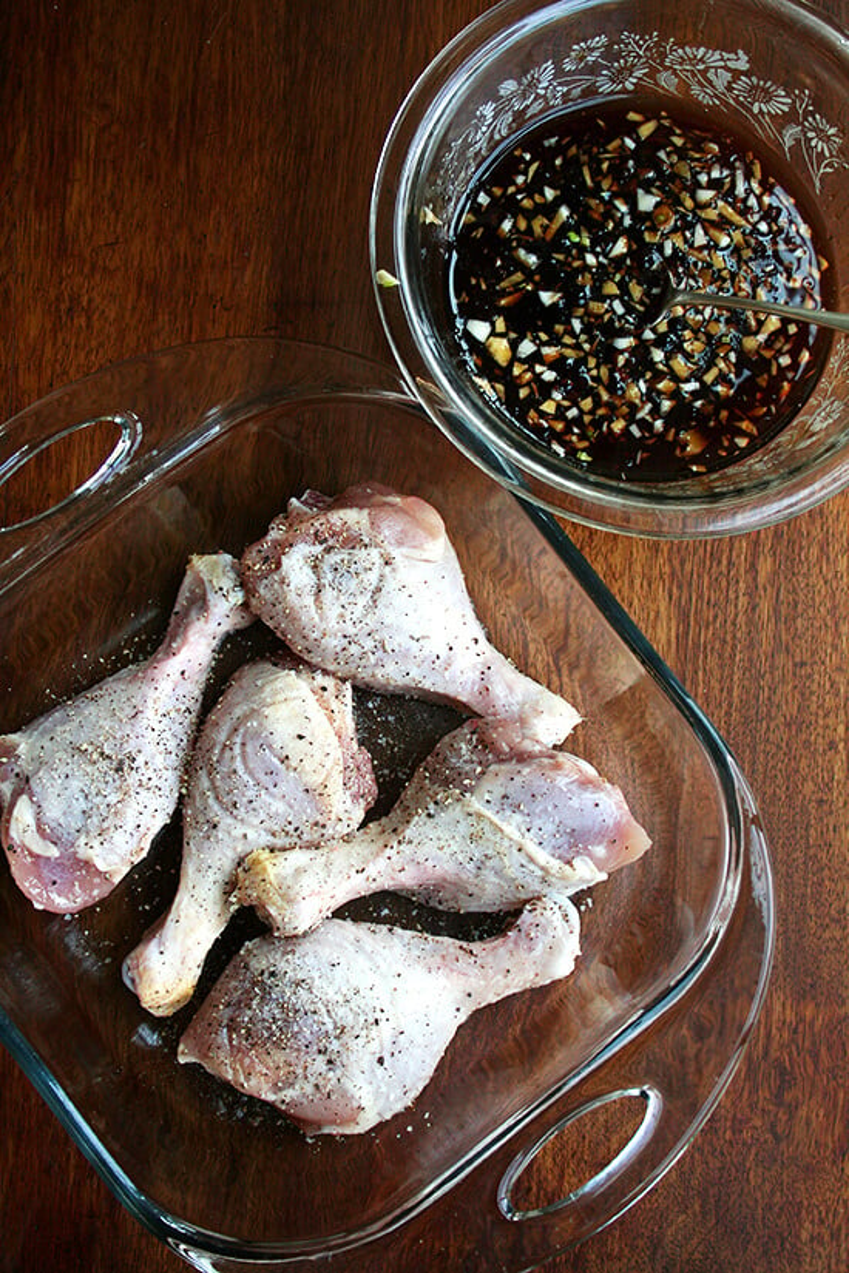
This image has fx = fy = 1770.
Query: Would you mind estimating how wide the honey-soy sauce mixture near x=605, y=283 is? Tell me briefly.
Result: The honey-soy sauce mixture near x=605, y=283: about 12.0 cm.
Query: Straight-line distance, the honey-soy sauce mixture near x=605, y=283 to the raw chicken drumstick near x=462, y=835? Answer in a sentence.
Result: They're about 17.8 cm apart.
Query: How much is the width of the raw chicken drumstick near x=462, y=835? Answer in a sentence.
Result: It's about 5.5 cm across.
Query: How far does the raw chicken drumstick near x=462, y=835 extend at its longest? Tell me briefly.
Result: Probably 12.7 cm.
